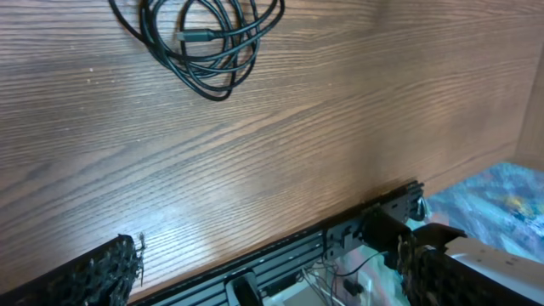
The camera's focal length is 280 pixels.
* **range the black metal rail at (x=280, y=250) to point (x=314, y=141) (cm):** 17.4
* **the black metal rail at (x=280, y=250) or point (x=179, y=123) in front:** point (x=179, y=123)
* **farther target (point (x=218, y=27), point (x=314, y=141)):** point (x=314, y=141)
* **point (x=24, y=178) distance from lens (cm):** 26.2
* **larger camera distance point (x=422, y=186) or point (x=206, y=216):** point (x=422, y=186)
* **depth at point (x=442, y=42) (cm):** 47.3
